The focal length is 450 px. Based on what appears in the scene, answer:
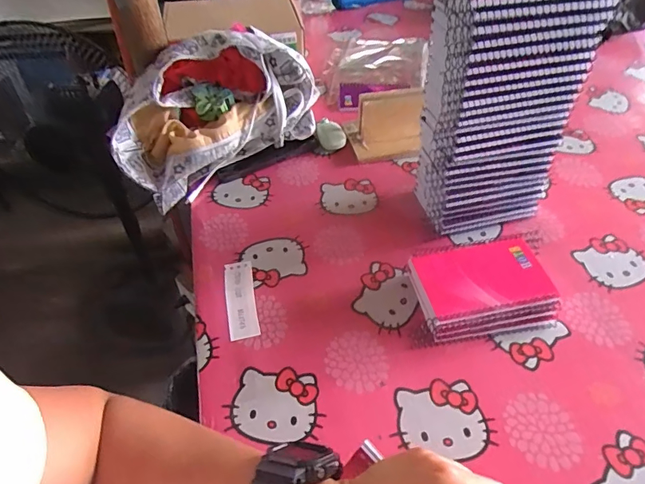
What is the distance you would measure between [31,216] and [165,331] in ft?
2.935

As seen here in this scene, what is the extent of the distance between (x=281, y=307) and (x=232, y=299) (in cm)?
5.7

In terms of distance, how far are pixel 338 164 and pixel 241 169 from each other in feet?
0.480

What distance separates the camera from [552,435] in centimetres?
39.8

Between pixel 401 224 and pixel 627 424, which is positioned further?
pixel 401 224

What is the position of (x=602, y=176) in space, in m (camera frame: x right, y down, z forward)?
(0.404, -0.095, 0.645)

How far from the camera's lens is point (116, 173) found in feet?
5.547

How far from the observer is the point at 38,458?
0.246 metres

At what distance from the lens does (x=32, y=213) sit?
1.813 metres

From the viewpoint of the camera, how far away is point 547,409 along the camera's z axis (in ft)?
1.359

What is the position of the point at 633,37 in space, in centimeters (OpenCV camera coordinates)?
(65.6, -43.2, 94.3)

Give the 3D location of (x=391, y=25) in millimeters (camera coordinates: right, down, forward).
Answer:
(169, -528, 1093)

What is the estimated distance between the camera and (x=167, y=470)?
0.921 feet

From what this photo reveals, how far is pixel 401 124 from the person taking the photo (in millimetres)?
686

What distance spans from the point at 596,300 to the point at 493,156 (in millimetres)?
197

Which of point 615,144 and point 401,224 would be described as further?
point 615,144

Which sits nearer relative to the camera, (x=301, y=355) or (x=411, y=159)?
(x=301, y=355)

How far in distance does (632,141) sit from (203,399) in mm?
732

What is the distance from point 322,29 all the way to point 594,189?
2.352ft

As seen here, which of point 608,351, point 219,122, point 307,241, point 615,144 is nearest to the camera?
point 608,351

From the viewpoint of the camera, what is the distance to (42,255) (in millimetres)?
1834

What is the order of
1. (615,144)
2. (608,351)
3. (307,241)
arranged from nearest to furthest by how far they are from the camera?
(608,351), (307,241), (615,144)

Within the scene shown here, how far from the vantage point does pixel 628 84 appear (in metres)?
0.828
